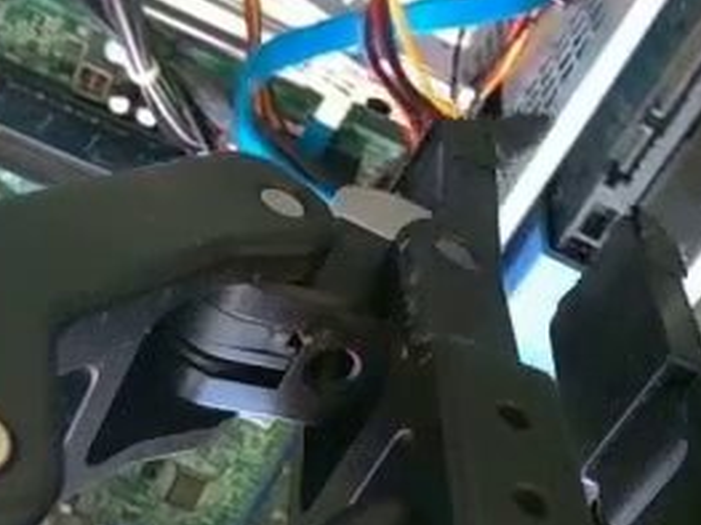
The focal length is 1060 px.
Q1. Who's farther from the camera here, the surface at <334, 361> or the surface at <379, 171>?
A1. The surface at <379, 171>

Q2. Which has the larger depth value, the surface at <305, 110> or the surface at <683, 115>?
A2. The surface at <305, 110>

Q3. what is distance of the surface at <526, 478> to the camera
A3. 8.1 centimetres

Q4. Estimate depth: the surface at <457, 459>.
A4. 8.1 centimetres

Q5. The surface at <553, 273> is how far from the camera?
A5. 20.9 centimetres

